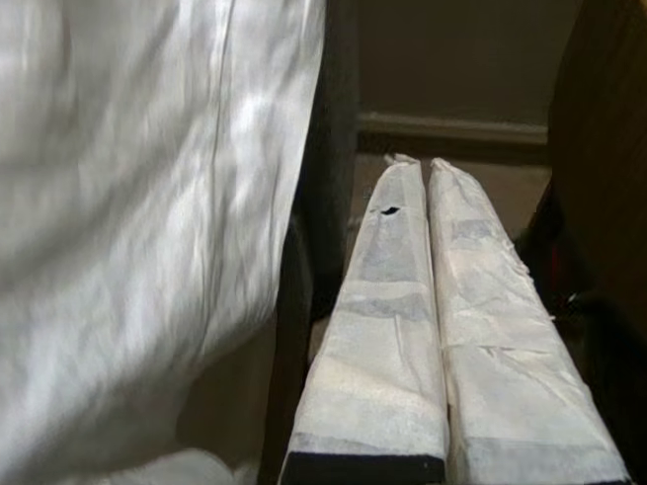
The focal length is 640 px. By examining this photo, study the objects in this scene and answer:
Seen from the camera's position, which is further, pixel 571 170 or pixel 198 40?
pixel 571 170

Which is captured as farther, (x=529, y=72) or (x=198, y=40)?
(x=529, y=72)

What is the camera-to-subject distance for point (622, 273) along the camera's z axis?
0.33 meters

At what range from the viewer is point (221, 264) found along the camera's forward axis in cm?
23.3

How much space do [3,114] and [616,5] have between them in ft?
0.81

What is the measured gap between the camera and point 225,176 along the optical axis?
0.797ft

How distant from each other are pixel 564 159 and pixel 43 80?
11.35 inches

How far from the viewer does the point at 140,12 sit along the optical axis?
21.9 centimetres

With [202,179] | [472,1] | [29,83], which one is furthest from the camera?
[472,1]

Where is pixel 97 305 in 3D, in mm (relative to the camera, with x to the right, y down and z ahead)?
(-65, 18, 191)

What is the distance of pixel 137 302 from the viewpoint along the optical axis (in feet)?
0.66

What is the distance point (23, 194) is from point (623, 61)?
242 millimetres

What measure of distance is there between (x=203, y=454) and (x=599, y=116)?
0.781 feet

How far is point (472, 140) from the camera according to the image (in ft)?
2.88

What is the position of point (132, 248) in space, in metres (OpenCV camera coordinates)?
(-0.059, 0.002, 0.206)

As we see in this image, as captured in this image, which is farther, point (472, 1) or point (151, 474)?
point (472, 1)

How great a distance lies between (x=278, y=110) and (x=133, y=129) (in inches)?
2.55

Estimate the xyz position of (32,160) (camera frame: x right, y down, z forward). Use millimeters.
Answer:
(-77, -22, 176)

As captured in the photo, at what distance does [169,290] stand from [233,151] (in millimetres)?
64

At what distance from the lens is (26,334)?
172 millimetres

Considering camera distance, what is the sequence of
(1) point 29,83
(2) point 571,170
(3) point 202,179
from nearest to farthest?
(1) point 29,83, (3) point 202,179, (2) point 571,170

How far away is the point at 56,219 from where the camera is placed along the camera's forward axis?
18.3cm

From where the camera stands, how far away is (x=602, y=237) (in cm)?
33.2
